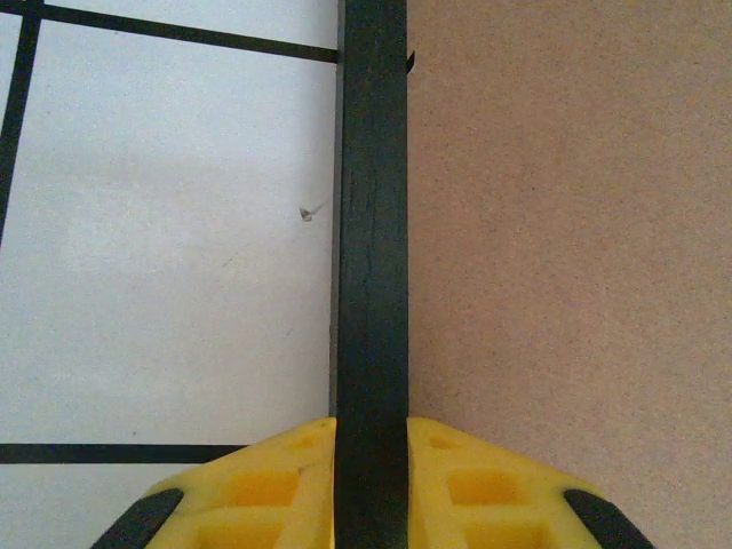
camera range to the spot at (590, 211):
12.6 centimeters
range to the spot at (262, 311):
10.5 centimeters
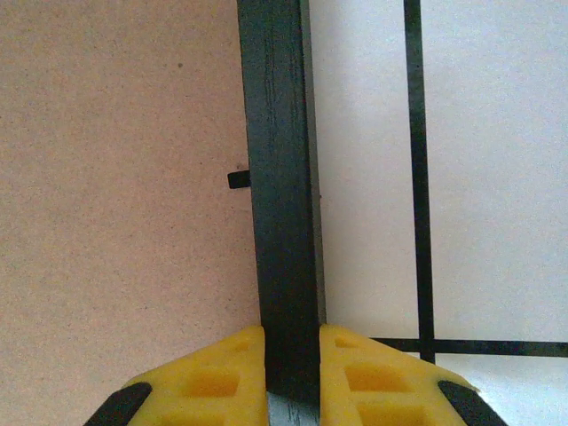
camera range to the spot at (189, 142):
10.3 centimeters
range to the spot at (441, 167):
8.9 centimeters
